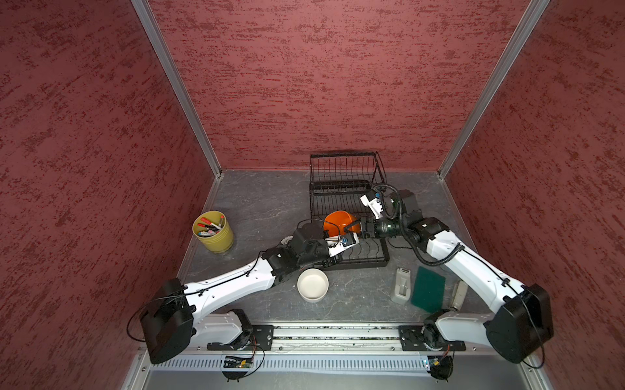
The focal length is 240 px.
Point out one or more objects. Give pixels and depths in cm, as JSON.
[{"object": "green sponge pad", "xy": [428, 291], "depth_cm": 85.2}]
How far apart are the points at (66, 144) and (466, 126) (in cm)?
133.1
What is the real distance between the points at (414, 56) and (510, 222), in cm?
68.1
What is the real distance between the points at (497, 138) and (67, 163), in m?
1.30
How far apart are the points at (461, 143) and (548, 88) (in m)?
0.41
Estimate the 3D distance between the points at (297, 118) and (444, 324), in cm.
89.1
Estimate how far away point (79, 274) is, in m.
0.55
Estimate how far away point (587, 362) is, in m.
0.59
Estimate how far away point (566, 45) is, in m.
0.65
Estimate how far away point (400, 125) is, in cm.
105.9
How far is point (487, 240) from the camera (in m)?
0.95
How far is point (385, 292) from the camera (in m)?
0.85
